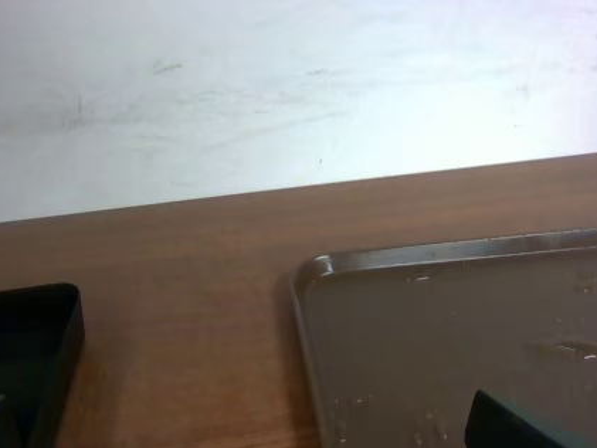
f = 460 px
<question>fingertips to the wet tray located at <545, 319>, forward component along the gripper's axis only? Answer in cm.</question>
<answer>Approx. 22.5 cm</answer>
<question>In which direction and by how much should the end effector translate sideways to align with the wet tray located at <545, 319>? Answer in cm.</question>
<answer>Right by 23.1 cm</answer>
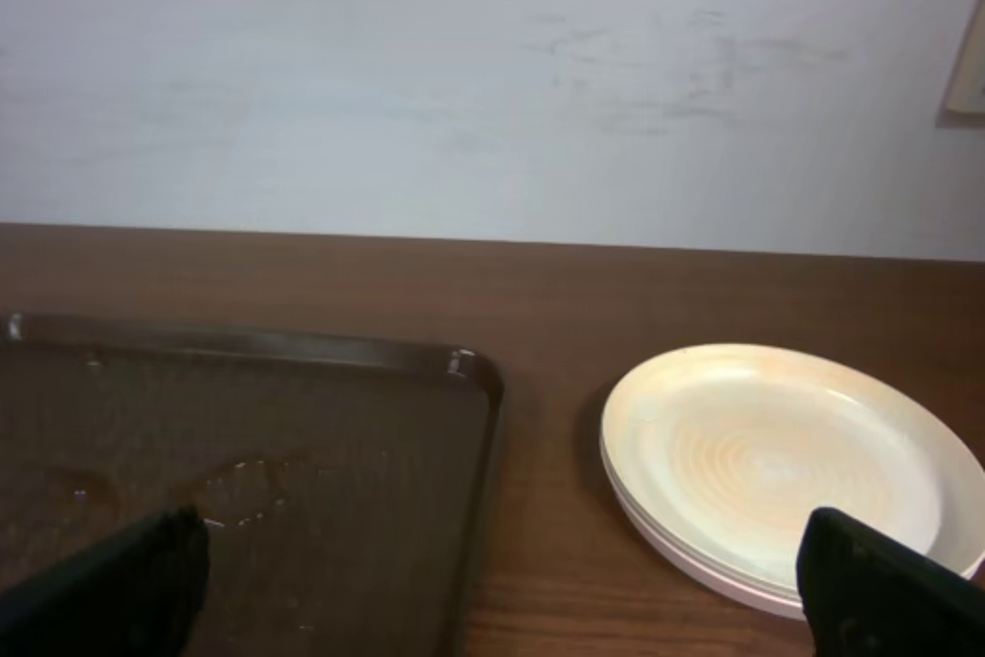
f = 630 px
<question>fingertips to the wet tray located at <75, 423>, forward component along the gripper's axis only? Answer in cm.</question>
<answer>Approx. 23.6 cm</answer>
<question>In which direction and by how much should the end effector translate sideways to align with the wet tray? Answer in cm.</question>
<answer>Left by 25.6 cm</answer>
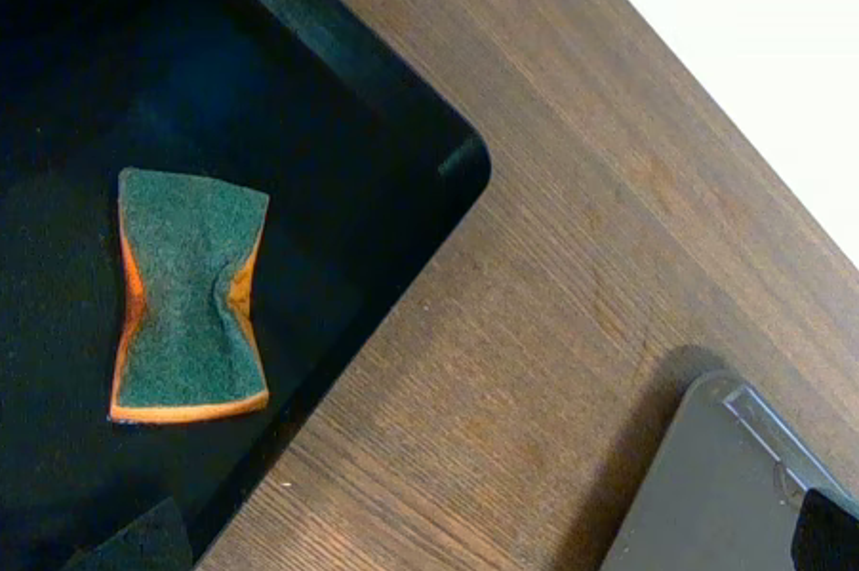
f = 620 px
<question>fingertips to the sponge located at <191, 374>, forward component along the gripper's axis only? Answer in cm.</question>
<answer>Approx. 12.7 cm</answer>
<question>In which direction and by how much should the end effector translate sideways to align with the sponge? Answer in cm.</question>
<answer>Left by 11.5 cm</answer>
